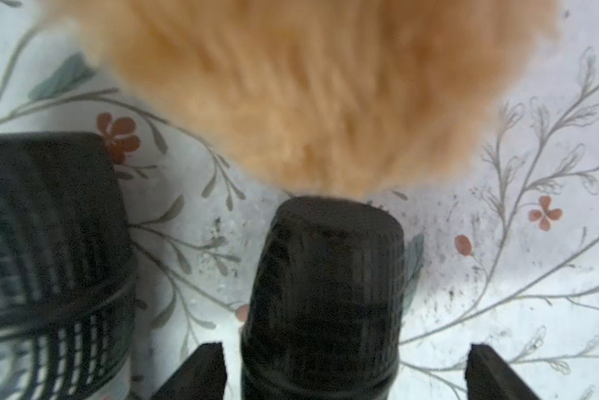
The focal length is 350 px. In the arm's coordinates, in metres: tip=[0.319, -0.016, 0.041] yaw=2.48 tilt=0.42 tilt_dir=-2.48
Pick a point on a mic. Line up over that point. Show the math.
Mic: pixel (21, 276)
Spot straight below the gripper: (346, 367)
Gap right in the image ≈ -0.072 m
Gap up in the image ≈ 0.029 m
Image right, in the arm's axes = (cos(yaw), sin(yaw)) = (cos(2.48), sin(2.48)) = (-0.789, 0.614)
Image up, in the arm's axes = (-sin(yaw), cos(yaw)) = (-0.614, -0.789)
Move = gap right × image right + gap up × image up = -0.072 × (-0.789, 0.614) + 0.029 × (-0.614, -0.789) = (0.039, -0.067) m
Target = tip + move = (0.319, -0.016) + (0.039, -0.067) = (0.358, -0.083) m
Length of the move = √(0.039² + (-0.067)²) = 0.078 m
Lined up before the move (within 0.02 m)? 0.078 ≥ 0.02, so no
